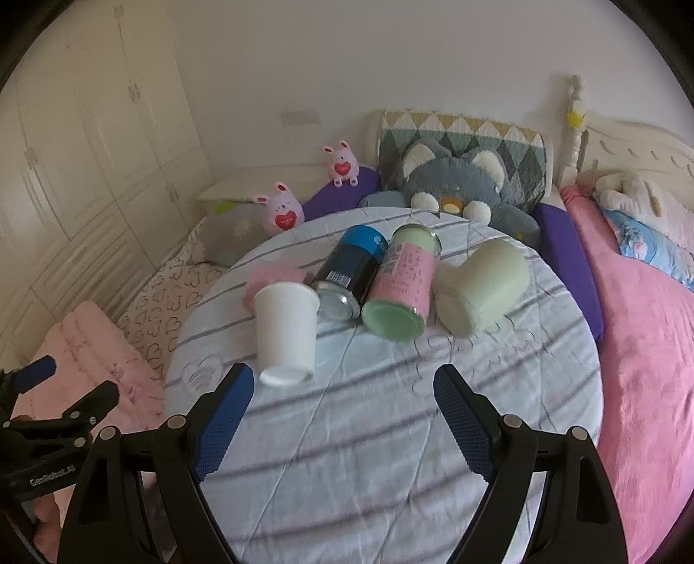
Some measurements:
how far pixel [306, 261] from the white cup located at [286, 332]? Going straight from pixel [306, 261] to the white cup located at [286, 332] covers 16.7 centimetres.
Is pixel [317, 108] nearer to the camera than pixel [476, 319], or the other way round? Pixel [476, 319] and pixel [317, 108] differ in depth, and the closer of them is pixel [476, 319].
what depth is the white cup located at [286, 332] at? Measured from the camera, the white cup located at [286, 332] is 23.7 centimetres away.
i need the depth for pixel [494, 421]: Seen from the camera, pixel [494, 421] lies at a depth of 7.0 centimetres.
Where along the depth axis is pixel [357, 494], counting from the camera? Along the camera's viewing axis, pixel [357, 494] is 17.6 centimetres out.
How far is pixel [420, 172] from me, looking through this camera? As far as I can tell, pixel [420, 172] is 79.5 centimetres from the camera.
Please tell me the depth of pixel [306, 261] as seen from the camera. The depth at pixel [306, 261] is 38.3 centimetres.
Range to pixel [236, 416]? From where the picture was taken, pixel [236, 416] is about 9.1 centimetres away.
